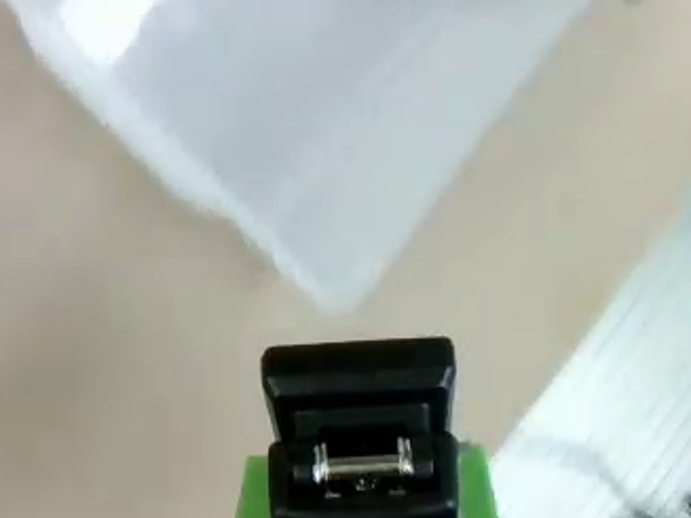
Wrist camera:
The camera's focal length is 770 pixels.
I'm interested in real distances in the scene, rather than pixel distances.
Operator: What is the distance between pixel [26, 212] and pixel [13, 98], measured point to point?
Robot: about 0.048 m
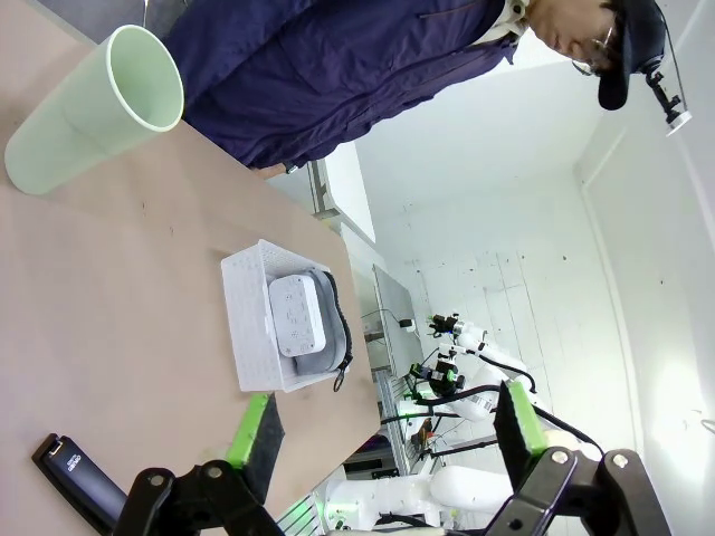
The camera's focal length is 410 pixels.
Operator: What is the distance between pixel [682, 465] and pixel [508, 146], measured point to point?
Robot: about 2.932 m
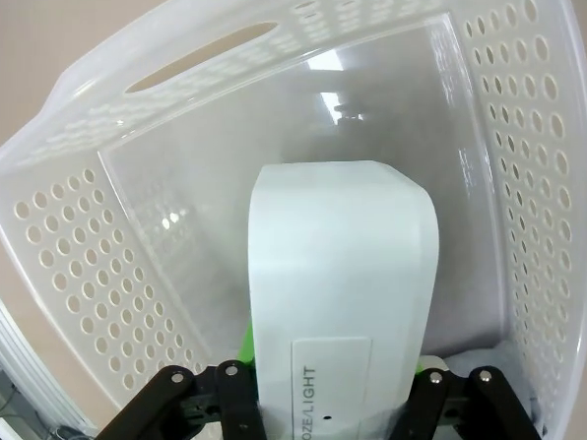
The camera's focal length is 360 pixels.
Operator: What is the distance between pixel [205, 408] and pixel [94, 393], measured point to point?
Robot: about 0.249 m
